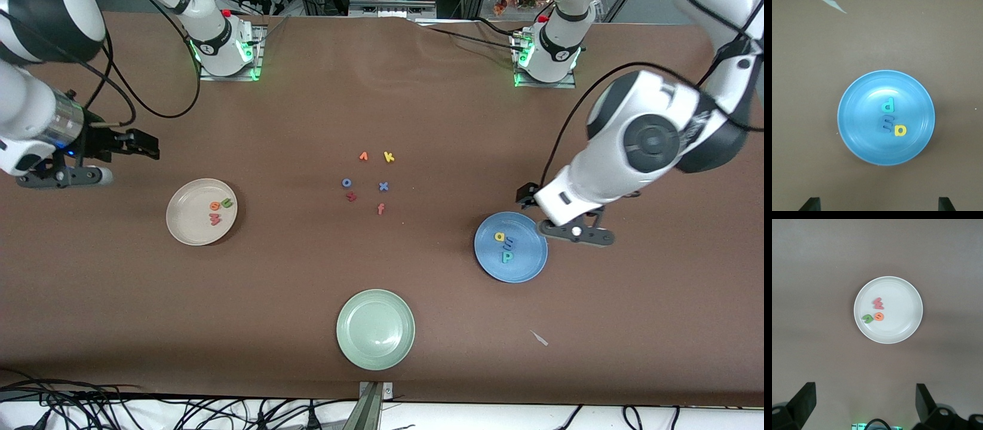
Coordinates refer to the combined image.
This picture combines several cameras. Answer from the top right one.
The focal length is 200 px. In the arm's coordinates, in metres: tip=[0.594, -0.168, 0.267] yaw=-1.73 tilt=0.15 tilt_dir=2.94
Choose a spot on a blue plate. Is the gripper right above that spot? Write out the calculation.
Blue plate: at (861, 124)
Spot straight below the gripper: (888, 125)
Error right in the picture ≈ -0.058 m
Error up in the picture ≈ 0.004 m
Picture right, in the arm's axes = (cos(yaw), sin(yaw)) = (cos(-1.73), sin(-1.73)) = (-0.159, -0.987)
Picture up, in the arm's axes = (-sin(yaw), cos(yaw)) = (0.987, -0.159)
Move = error right × picture right + error up × picture up = -0.058 × (-0.159, -0.987) + 0.004 × (0.987, -0.159) = (0.013, 0.057) m
Target = tip + move = (0.594, -0.168) + (0.013, 0.057) = (0.607, -0.111) m
Length of the move = √(0.013² + 0.057²) = 0.058 m
Lined up (within 0.02 m)? 0.058 ≥ 0.02, so no
